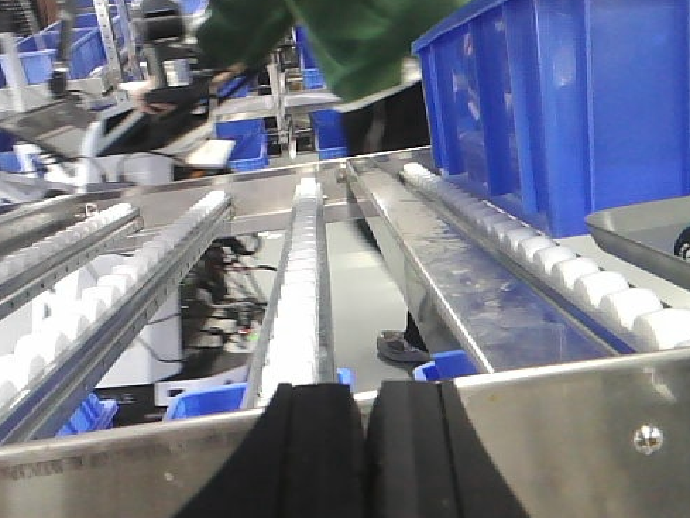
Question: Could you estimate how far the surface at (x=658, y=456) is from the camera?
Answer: around 19.5 cm

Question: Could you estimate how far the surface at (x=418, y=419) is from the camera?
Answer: around 10.1 cm

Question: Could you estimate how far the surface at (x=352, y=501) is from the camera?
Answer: around 8.3 cm

